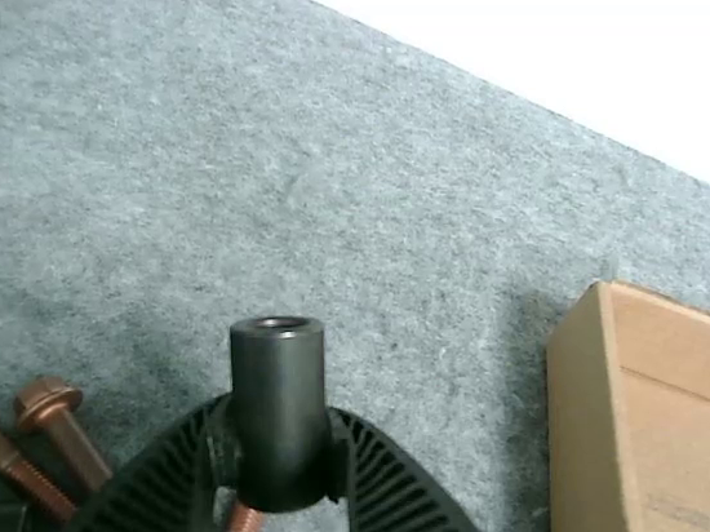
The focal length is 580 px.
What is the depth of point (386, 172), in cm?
29.8
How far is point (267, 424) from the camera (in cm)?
11.2
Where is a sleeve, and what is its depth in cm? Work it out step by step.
Position in the image: (276, 372)
Edge pixels: (272, 316), (285, 512)
Apparent span = √((285 - 272)² + (512 - 316)²) = 196 px
Physical span ≈ 3.9 cm
Depth = focal length × physical span / apparent span = 580 × 3.9 / 196 = 11.5 cm
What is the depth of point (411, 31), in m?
0.391
